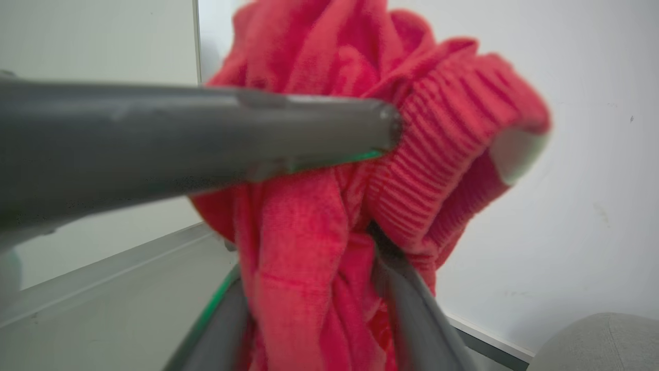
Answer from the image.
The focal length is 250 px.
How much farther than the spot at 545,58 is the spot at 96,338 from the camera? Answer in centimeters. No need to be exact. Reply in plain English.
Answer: The spot at 96,338 is more remote from the camera than the spot at 545,58 by 7 cm.
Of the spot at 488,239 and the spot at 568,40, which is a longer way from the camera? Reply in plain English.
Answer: Of the spot at 488,239 and the spot at 568,40, the camera is farther from the spot at 488,239.
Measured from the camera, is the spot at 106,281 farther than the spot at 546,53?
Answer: yep
